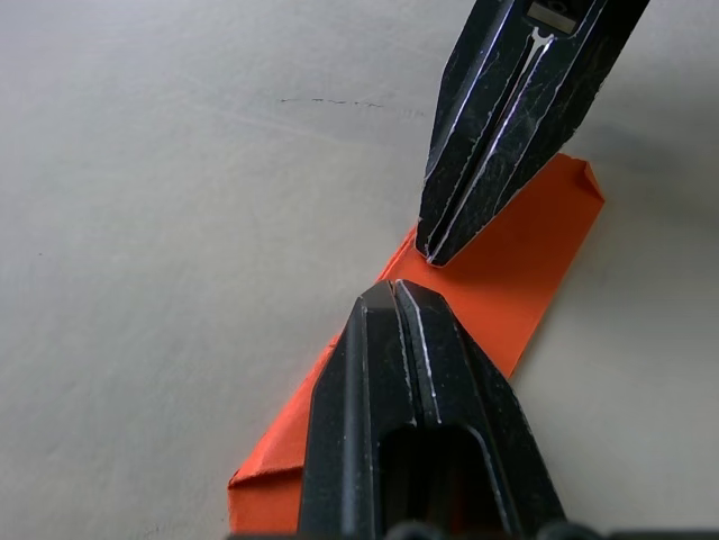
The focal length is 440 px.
<question>If I drew a straight line from the paper airplane located at (x=510, y=263) to the spot at pixel (x=490, y=196), how long would it be? Answer in a sentence.</question>
<answer>I get 2.2 centimeters.</answer>
<question>i need the depth for the paper airplane located at (x=510, y=263)
Answer in a sentence.</question>
<answer>I'd estimate 10.9 centimeters.</answer>
<question>Any idea how far the spot at pixel (x=572, y=35) is from the spot at pixel (x=199, y=457)? Answer in a sentence.</question>
<answer>I get 11.4 centimeters.</answer>
<question>Quick one: depth of the spot at pixel (x=490, y=196)? Tell me briefly.</question>
<answer>9.5 centimeters from the camera.</answer>
<question>At what distance from the camera does the spot at pixel (x=374, y=106) appear? Tell me briefly.</question>
<answer>Maybe 13.8 centimeters.</answer>
